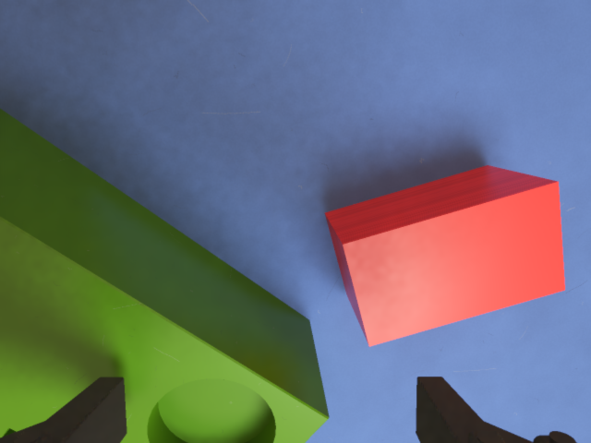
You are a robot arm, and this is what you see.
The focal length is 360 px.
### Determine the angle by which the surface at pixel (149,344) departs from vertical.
90 degrees

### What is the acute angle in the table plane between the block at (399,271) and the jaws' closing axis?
15 degrees

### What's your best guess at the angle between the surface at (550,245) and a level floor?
0 degrees

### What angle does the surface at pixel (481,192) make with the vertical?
0 degrees

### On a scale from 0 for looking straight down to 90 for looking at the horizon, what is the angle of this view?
17 degrees

